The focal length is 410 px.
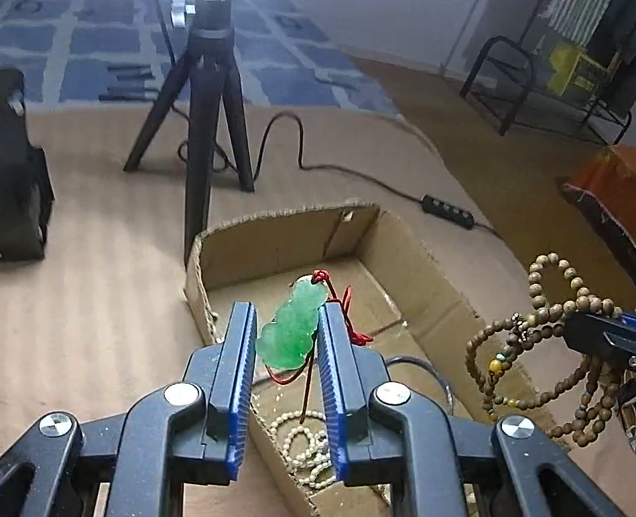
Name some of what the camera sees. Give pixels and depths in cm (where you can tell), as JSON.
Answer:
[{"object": "red cord", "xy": [359, 338]}, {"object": "beads", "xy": [550, 316], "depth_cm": 16.5}, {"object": "open cardboard box", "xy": [387, 265], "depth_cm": 34.7}, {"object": "black tripod", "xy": [209, 121], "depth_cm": 26.7}, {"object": "green jade pendant", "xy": [291, 332], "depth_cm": 11.6}]

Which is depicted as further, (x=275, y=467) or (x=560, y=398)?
(x=560, y=398)

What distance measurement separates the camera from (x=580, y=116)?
99.36 inches

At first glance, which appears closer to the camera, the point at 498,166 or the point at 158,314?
the point at 158,314

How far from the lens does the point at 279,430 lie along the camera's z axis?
246mm

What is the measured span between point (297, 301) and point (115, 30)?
0.689 metres

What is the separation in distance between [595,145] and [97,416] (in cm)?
312.4

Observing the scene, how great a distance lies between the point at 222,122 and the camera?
1.490 feet

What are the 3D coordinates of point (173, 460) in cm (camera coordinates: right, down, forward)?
(-2.5, 3.7, 6.5)

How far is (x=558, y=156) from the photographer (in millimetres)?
1829

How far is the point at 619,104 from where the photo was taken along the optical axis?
1887 mm

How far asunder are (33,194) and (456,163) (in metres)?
1.339

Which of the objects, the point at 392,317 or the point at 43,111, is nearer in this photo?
the point at 392,317

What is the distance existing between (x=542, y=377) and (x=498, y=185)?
114.7 centimetres

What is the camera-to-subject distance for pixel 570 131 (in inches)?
89.66

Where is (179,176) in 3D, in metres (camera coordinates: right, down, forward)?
(-0.133, -0.078, 0.376)

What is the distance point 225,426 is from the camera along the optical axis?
0.243 ft

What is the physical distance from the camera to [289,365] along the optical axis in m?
0.118
